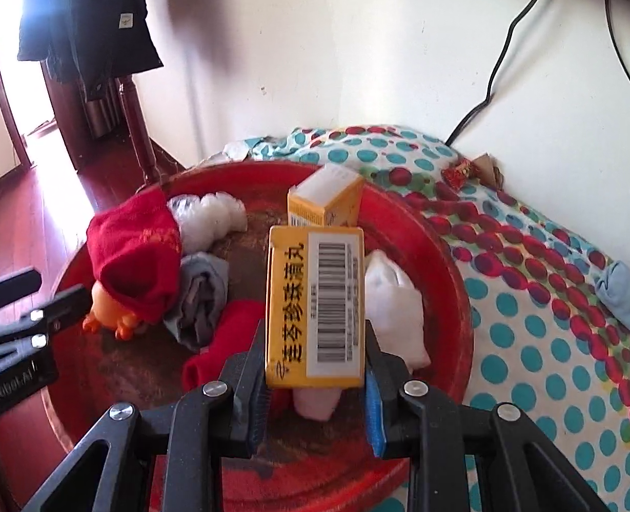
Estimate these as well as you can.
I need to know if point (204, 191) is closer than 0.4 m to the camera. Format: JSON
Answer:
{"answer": true}
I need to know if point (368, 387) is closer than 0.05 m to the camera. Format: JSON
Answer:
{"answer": false}
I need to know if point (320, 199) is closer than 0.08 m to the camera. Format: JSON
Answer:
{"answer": false}
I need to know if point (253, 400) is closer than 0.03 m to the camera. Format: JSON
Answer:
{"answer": false}
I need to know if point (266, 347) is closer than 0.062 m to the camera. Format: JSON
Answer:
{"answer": false}
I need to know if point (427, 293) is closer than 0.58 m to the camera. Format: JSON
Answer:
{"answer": true}
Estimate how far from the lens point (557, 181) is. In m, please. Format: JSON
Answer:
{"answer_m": 0.299}
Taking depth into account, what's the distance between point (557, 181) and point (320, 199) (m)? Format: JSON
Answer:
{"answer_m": 0.321}
